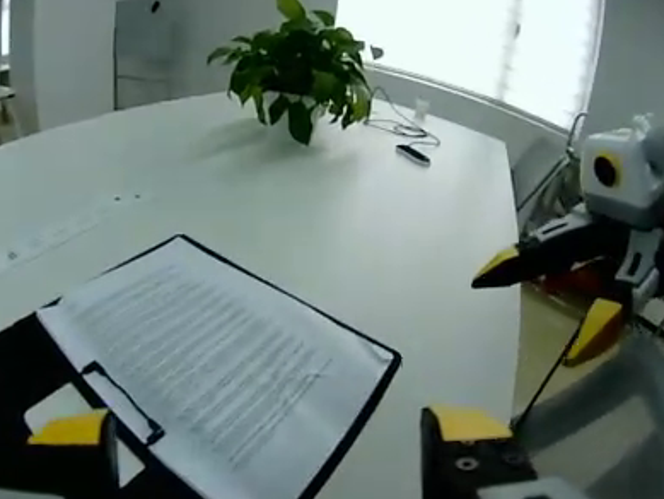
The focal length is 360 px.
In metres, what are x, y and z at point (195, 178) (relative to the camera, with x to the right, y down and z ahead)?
(-0.244, -0.130, 0.609)

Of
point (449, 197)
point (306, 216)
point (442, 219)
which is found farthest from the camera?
point (449, 197)

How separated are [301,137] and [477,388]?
63.4 centimetres

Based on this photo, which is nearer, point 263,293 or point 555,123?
point 263,293

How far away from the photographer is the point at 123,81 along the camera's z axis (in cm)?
292.5

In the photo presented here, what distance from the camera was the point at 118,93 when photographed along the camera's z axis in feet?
9.892

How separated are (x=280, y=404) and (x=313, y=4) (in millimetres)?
2618

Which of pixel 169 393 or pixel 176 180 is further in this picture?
pixel 176 180

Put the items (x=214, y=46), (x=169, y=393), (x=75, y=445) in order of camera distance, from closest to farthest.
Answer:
1. (x=75, y=445)
2. (x=169, y=393)
3. (x=214, y=46)

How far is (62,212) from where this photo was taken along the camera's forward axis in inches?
17.28

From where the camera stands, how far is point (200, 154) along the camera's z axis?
2.351 feet

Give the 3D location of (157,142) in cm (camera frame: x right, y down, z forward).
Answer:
(-40.0, -25.4, 74.6)

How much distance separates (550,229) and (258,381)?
0.927ft

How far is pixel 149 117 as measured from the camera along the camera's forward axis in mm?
930

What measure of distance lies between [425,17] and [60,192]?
2.317 metres

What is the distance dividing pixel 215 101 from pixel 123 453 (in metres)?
1.262

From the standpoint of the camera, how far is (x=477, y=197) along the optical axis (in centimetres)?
81.4

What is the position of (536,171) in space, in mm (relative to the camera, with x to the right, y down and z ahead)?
(586, -212, 882)

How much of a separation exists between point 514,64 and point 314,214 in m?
2.109

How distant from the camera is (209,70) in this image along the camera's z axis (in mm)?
2617

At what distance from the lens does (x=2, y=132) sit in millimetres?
2725

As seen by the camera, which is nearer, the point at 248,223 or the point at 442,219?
the point at 248,223

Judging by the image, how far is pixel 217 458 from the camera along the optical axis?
0.217m
